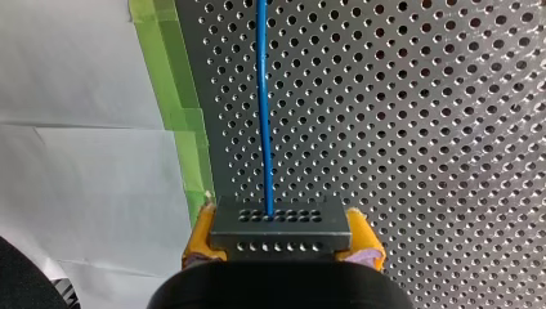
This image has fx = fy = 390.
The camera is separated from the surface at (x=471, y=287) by 46.5 centimeters.
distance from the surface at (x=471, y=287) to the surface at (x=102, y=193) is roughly 48.9 centimeters
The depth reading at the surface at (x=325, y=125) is 40.9 centimeters.
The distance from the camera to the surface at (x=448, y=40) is 34.8 centimeters.
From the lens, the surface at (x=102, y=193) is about 53.4 centimeters away.
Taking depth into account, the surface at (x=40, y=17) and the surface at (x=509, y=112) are 49.6 centimeters apart.
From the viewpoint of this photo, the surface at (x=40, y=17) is 42.9 centimeters away.
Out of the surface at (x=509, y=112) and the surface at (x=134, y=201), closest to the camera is the surface at (x=509, y=112).
